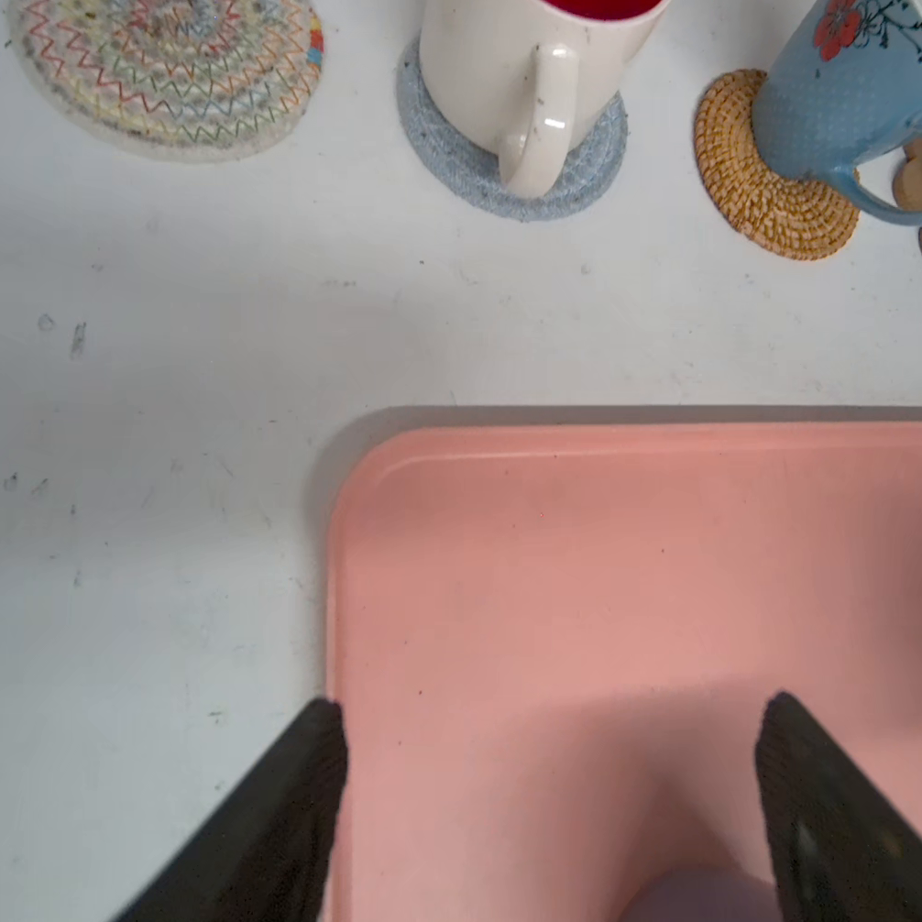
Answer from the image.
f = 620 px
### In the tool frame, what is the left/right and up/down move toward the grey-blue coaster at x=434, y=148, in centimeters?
4.7 to the left / 4.9 up

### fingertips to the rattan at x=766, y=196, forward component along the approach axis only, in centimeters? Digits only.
26.7

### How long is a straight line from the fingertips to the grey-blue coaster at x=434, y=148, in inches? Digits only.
8.7

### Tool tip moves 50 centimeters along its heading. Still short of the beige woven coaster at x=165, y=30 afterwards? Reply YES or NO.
NO

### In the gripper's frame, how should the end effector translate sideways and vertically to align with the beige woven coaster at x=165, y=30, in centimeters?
14.5 to the left / 9.0 up

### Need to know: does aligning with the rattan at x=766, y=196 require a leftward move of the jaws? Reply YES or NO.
NO

